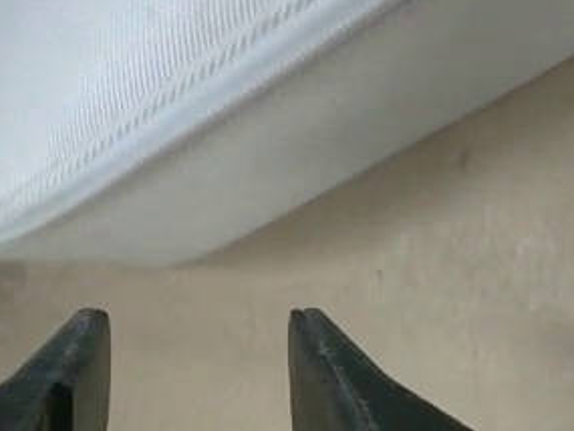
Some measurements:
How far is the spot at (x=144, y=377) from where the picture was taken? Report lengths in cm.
30.6
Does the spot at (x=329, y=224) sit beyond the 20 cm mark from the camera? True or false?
true
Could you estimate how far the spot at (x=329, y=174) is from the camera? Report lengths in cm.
24.1
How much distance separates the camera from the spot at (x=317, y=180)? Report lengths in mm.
241
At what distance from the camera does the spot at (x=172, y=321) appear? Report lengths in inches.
11.8
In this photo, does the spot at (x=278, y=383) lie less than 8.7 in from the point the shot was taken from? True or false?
false
